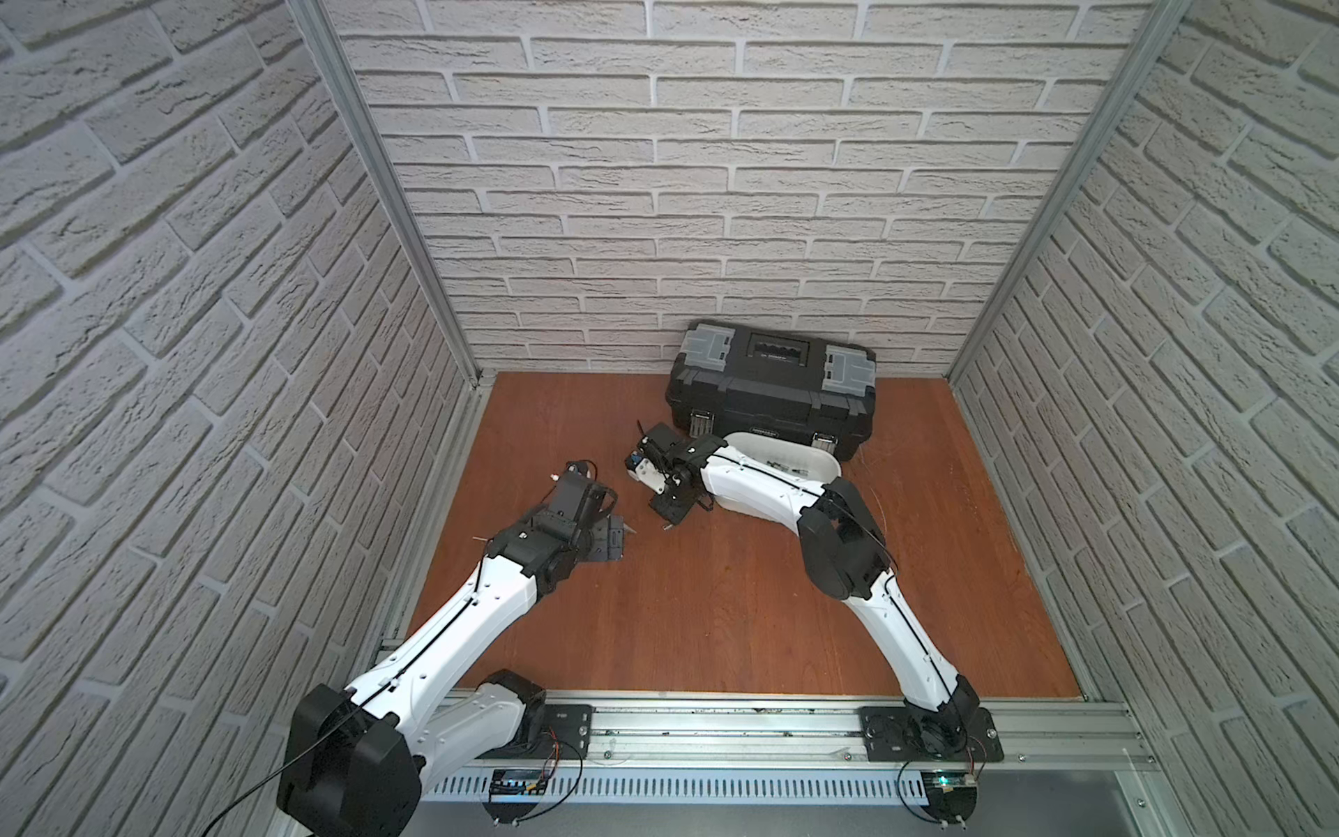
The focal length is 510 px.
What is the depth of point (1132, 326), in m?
0.765
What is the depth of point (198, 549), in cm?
56.4
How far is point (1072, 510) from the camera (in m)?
0.885
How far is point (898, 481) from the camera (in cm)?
104.2
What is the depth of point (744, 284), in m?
1.069
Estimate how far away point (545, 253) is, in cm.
101.3
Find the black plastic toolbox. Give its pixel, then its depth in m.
(726, 379), 0.978 m
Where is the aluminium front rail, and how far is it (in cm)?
(462, 730), 53.8 cm
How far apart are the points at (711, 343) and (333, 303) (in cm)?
64.7
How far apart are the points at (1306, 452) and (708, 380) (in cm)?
78.1
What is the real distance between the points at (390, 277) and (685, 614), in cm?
80.5
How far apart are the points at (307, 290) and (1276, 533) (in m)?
1.258
